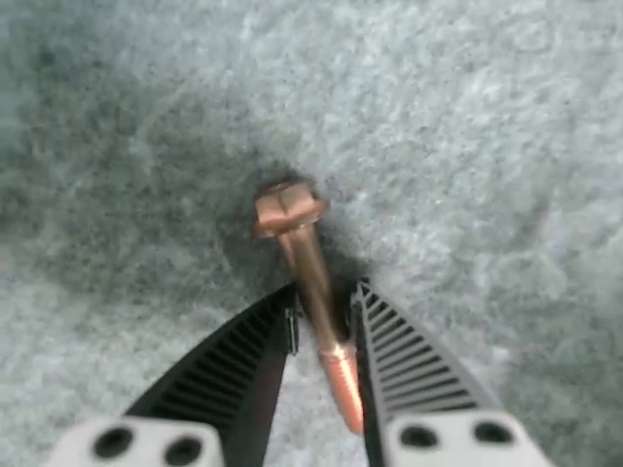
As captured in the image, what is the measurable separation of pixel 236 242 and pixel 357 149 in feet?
0.130

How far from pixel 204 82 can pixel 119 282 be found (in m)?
0.056

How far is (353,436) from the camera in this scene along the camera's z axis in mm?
128

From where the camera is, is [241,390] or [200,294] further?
[200,294]

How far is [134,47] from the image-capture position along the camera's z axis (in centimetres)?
10.5

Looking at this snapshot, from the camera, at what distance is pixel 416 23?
0.107 metres

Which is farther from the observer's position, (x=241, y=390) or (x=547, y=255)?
(x=547, y=255)

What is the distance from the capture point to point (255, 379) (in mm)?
96

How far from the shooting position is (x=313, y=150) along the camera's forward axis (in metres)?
0.111

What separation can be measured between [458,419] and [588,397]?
81 mm

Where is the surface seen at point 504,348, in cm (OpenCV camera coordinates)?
(5.4, 3.2, 12.4)

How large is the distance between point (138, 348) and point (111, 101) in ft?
0.212

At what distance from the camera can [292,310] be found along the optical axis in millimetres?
112

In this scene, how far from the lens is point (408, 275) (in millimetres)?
119

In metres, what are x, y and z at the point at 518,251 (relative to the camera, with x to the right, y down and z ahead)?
(0.056, 0.005, 0.118)

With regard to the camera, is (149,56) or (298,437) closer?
(149,56)

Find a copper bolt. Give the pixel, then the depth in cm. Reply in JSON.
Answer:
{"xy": [299, 249], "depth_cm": 10.6}

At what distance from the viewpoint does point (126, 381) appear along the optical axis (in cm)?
12.1
